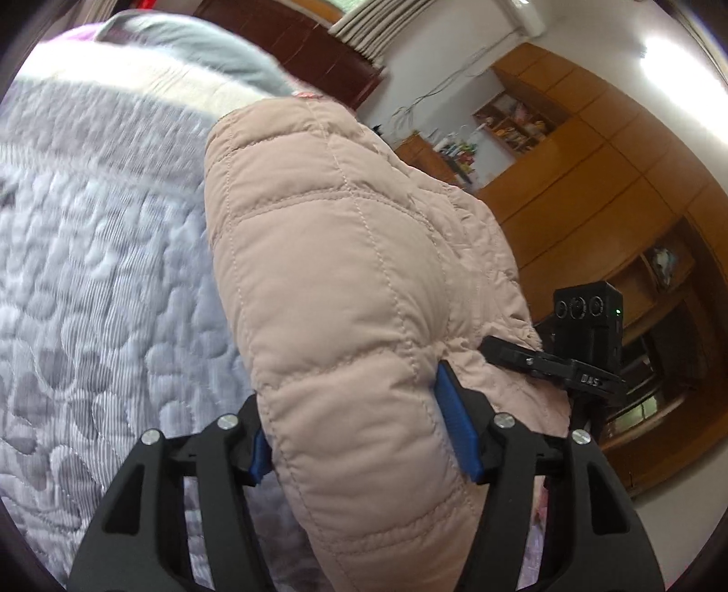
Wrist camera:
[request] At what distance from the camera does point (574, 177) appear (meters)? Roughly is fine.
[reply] Looks like 1.4 m.
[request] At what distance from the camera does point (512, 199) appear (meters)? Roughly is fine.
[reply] Looks like 1.7 m.
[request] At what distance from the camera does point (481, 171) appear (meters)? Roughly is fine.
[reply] Looks like 2.6 m.
